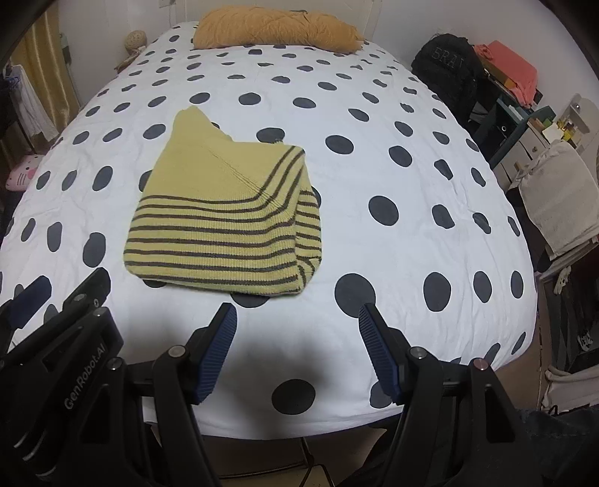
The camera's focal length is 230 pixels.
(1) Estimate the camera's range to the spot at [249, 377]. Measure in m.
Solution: 0.256 m.
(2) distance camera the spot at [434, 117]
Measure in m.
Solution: 0.607 m.
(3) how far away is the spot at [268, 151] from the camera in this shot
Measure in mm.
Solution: 355 mm.
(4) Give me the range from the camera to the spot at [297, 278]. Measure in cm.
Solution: 27.0 cm.
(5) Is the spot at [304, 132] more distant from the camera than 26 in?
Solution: No.
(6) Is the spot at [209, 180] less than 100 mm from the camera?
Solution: No.
